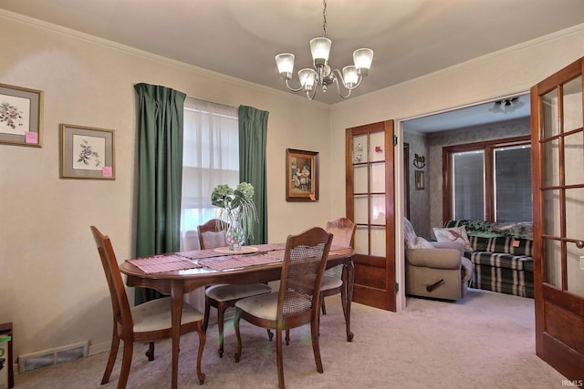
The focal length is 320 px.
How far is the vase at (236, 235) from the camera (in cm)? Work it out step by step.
Edge pixels: (234, 219), (236, 251)
Physical size ≈ 27.3 cm
Size in pixels = √((236 − 234)² + (251 − 219)²) = 32 px
Depth = focal length × physical size ÷ size in pixels = 320 × 27.3 ÷ 32 = 273.0 cm
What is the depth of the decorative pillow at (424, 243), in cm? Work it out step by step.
Edge pixels: (413, 246), (434, 247)
Physical size ≈ 27.6 cm
Size in pixels = √((434 − 413)² + (247 − 246)²) = 21 px
Depth = focal length × physical size ÷ size in pixels = 320 × 27.6 ÷ 21 = 420.6 cm
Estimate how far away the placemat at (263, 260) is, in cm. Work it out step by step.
Edge pixels: (236, 259), (284, 255)
Physical size ≈ 35.0 cm
Size in pixels = √((284 − 236)² + (259 − 255)²) = 48 px
Depth = focal length × physical size ÷ size in pixels = 320 × 35.0 ÷ 48 = 233.3 cm
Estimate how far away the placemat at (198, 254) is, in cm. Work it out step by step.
Edge pixels: (175, 254), (222, 255)
Physical size ≈ 37.5 cm
Size in pixels = √((222 − 175)² + (255 − 254)²) = 47 px
Depth = focal length × physical size ÷ size in pixels = 320 × 37.5 ÷ 47 = 255.3 cm
